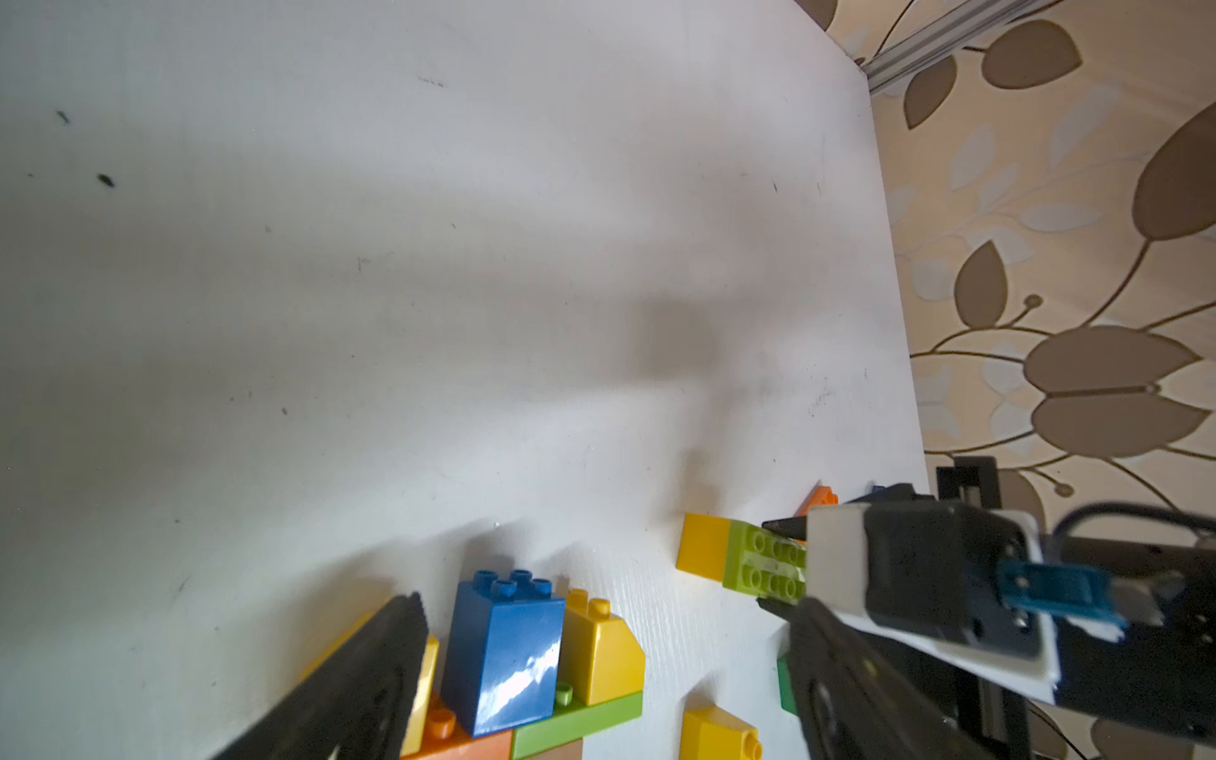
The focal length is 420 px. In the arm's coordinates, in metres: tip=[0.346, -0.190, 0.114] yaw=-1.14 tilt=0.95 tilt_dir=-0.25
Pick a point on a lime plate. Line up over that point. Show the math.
Lime plate: at (764, 565)
Spot straight below the gripper: (444, 559)
Error right in the picture ≈ 0.155 m
Error up in the picture ≈ -0.014 m
Picture right, in the arm's axes = (cos(yaw), sin(yaw)) = (cos(-1.14), sin(-1.14)) = (0.418, -0.909)
Picture up, in the arm's axes = (-sin(yaw), cos(yaw)) = (0.909, 0.418)
Move = error right × picture right + error up × picture up = 0.155 × (0.418, -0.909) + (-0.014) × (0.909, 0.418) = (0.052, -0.147) m
Target = tip + move = (0.346, -0.190) + (0.052, -0.147) = (0.398, -0.337) m
Distance to move = √(0.052² + (-0.147)²) = 0.156 m
Lined up already (within 0.02 m)? 0.156 ≥ 0.02, so no
